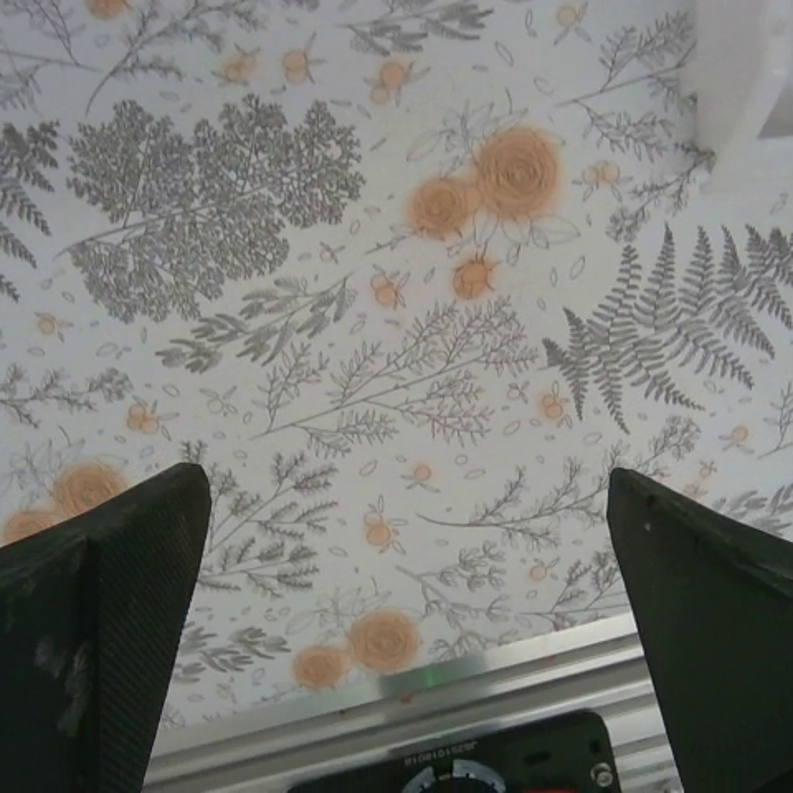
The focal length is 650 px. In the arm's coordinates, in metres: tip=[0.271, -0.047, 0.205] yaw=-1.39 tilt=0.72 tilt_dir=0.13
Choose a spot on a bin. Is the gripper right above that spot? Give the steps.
Bin: pixel (737, 99)
Where the gripper would land: (393, 378)
Offset right in the picture: about 0.148 m
Offset up in the picture: about 0.124 m
Picture right, in the arm's axes = (cos(yaw), sin(yaw)) = (cos(-1.39), sin(-1.39)) = (0.180, -0.984)
Picture up, in the arm's axes = (-sin(yaw), cos(yaw)) = (0.984, 0.180)
Move = offset right * picture right + offset up * picture up = 0.148 * (0.180, -0.984) + 0.124 * (0.984, 0.180) = (0.149, -0.123) m
Goal = tip + move = (0.271, -0.047) + (0.149, -0.123) = (0.420, -0.170) m
Length of the move = sqrt(0.149^2 + (-0.123)^2) = 0.193 m
Lined up (within 0.02 m)? 0.193 >= 0.02, so no
